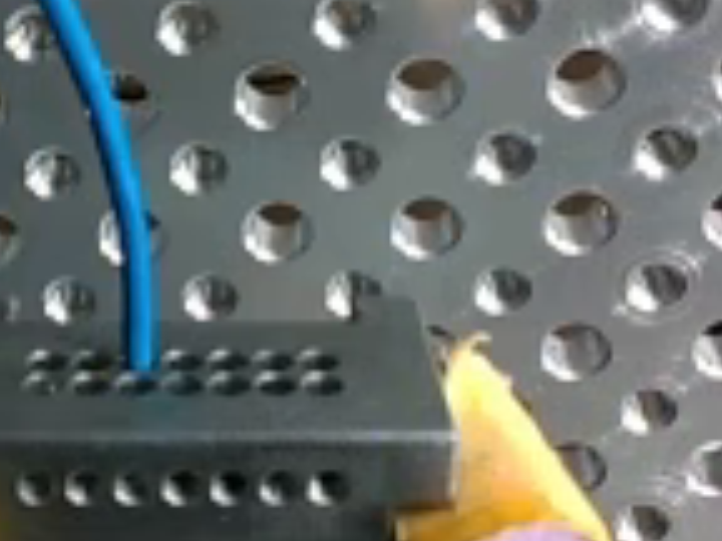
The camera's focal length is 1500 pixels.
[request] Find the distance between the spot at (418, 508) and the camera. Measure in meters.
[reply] 0.113 m.
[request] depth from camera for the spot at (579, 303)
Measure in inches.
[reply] 8.4 in.
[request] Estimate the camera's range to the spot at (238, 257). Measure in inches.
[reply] 8.2 in.
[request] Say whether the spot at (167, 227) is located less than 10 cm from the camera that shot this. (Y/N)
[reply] N.
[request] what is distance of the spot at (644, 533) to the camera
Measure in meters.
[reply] 0.235 m.
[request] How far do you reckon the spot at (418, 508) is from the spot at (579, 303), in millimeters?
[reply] 104 mm.
